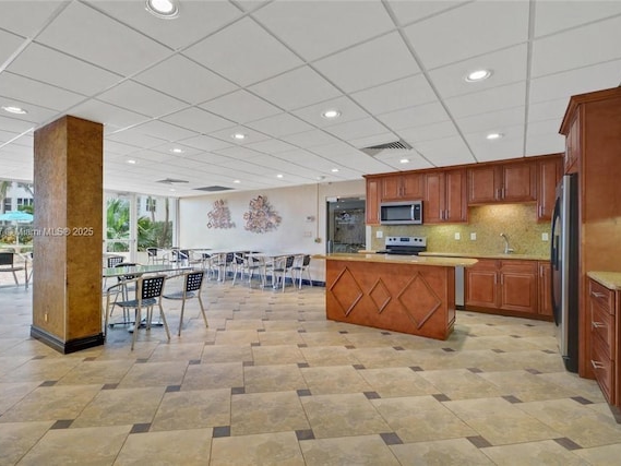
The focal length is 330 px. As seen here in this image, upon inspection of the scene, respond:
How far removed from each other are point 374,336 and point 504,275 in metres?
2.60

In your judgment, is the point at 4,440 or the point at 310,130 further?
the point at 310,130

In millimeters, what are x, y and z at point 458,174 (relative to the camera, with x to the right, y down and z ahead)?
(2655, -1057, 6030)

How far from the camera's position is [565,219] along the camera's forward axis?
10.5 ft

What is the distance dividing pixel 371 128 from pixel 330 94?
3.48 feet

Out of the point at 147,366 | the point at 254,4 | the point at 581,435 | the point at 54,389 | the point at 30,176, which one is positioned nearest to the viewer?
the point at 254,4

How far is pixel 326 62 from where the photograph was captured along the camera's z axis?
237 centimetres

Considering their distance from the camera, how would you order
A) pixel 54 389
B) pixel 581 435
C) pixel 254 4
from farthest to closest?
1. pixel 54 389
2. pixel 581 435
3. pixel 254 4

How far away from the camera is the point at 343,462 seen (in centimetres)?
187

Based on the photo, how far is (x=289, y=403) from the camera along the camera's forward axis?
2.51 metres

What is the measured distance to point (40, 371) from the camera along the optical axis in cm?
300

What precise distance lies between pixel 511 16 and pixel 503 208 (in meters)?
4.66

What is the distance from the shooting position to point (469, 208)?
6.06 m

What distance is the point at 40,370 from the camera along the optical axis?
3.02m

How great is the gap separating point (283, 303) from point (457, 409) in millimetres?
3933

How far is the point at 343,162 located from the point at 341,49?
3430 mm

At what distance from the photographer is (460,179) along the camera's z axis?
601cm

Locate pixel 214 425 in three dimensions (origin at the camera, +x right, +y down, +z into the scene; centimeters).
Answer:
(-64, 128, 220)

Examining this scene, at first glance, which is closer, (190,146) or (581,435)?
(581,435)

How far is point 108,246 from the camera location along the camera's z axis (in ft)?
32.5

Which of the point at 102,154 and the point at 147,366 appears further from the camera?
the point at 102,154

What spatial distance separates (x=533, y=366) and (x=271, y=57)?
12.0 ft

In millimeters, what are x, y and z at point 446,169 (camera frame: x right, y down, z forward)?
(2478, -1153, 6119)
